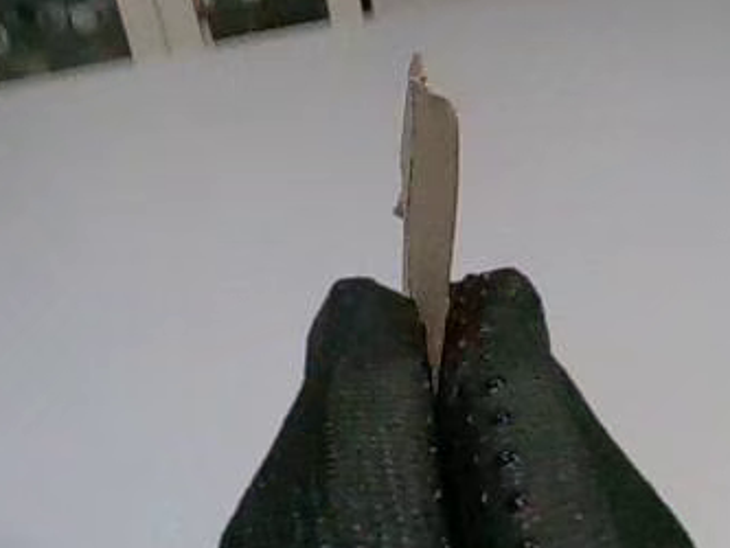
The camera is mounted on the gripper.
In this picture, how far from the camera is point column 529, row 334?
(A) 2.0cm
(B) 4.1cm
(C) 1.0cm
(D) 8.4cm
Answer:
(D) 8.4cm
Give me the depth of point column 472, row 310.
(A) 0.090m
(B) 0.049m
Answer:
(A) 0.090m
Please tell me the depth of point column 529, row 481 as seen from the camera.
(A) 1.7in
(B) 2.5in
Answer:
(B) 2.5in
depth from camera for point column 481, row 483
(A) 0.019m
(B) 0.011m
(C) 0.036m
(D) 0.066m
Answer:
(D) 0.066m
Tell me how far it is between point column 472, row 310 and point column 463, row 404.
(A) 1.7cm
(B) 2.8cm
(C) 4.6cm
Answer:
(A) 1.7cm
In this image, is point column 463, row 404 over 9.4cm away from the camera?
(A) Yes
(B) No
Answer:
(B) No
